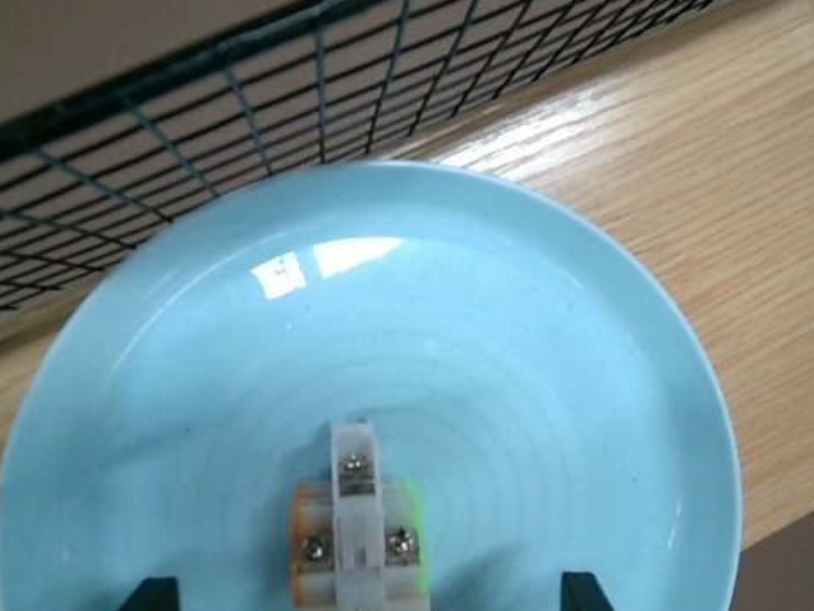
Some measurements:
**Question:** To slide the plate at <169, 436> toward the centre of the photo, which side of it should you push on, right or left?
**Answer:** Left.

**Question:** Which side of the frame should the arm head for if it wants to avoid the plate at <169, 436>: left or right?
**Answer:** Right.

